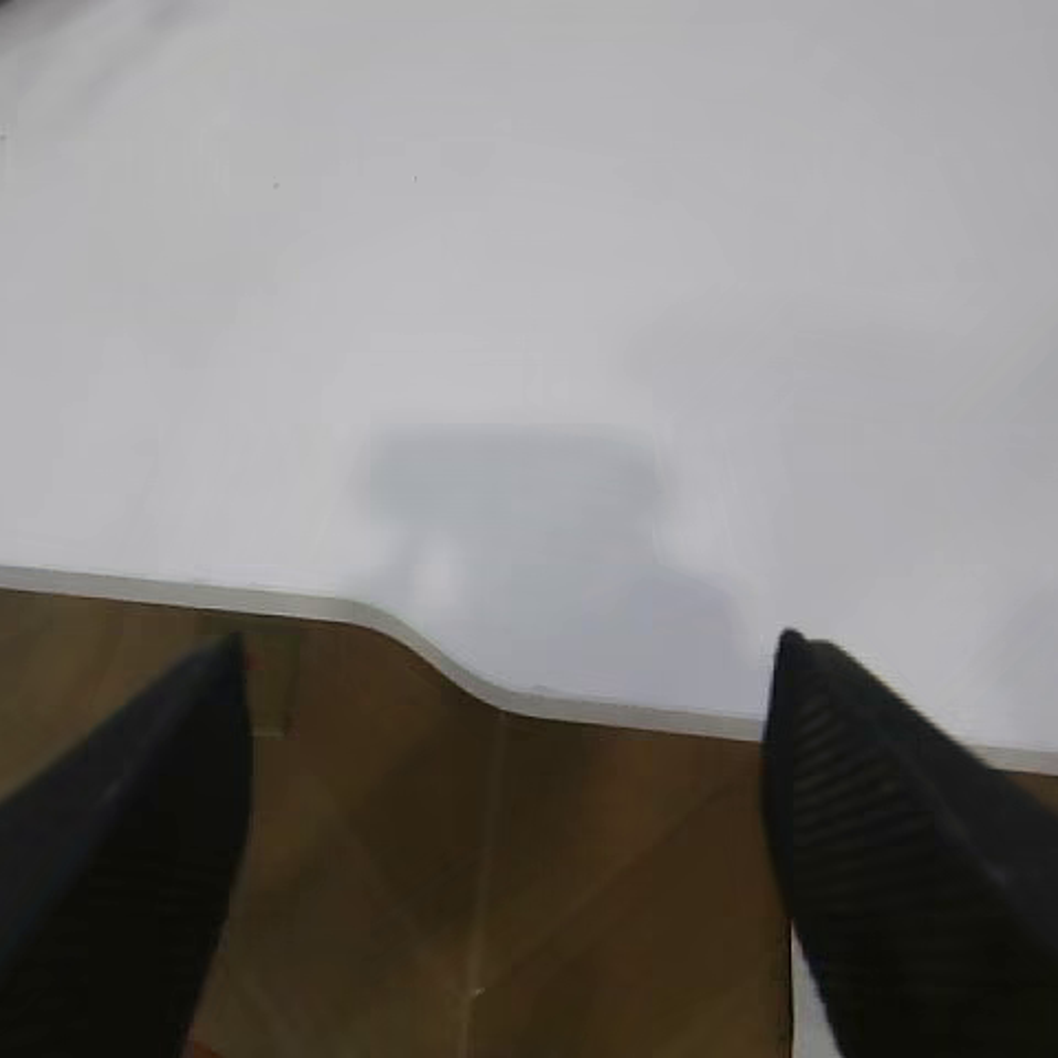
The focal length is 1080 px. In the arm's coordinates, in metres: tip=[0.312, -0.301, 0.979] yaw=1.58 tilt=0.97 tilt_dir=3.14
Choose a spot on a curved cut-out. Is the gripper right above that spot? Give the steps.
Curved cut-out: at (444, 651)
Where the gripper would land: (478, 963)
Error right in the image ≈ -0.011 m
Error up in the image ≈ 0.089 m
Image right, in the arm's axes = (cos(yaw), sin(yaw)) = (cos(1.58), sin(1.58)) = (-0.009, 1.000)
Image up, in the arm's axes = (-sin(yaw), cos(yaw)) = (-1.000, -0.009)
Move = error right × image right + error up × image up = -0.011 × (-0.009, 1.000) + 0.089 × (-1.000, -0.009) = (-0.089, -0.012) m
New position = tip + move = (0.312, -0.301) + (-0.089, -0.012) = (0.223, -0.313) m
Distance to move = √((-0.089)² + (-0.012)²) = 0.090 m
Lined up (within 0.02 m)? 0.090 ≥ 0.02, so no
